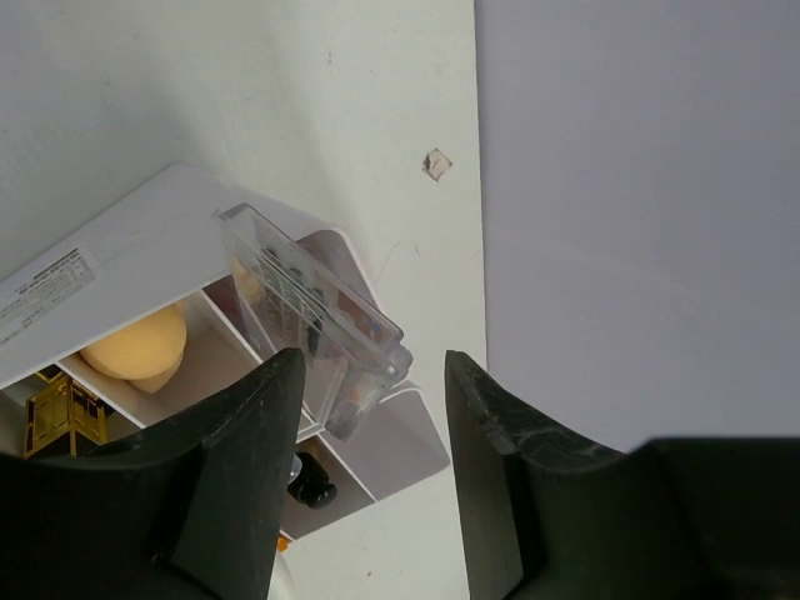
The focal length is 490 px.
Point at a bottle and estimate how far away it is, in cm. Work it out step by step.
Pixel: (313, 488)
Edge pixels: (294, 497), (323, 468)
Apparent size = √((323 - 294)² + (497 - 468)²) = 41 px
Physical size ≈ 2.3 cm
Depth = focal length · physical size / apparent size = 490 · 2.3 / 41 = 27.5 cm
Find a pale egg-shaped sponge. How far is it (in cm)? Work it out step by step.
Pixel: (140, 350)
Edge pixels: (100, 371), (185, 328)
Apparent size = √((185 - 100)² + (371 - 328)²) = 95 px
Physical size ≈ 3.7 cm
Depth = focal length · physical size / apparent size = 490 · 3.7 / 95 = 19.1 cm
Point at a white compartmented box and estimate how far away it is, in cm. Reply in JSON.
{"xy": [151, 253], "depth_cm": 19.1}
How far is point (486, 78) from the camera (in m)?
0.373
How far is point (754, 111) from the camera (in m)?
0.258
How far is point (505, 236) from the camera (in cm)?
44.4
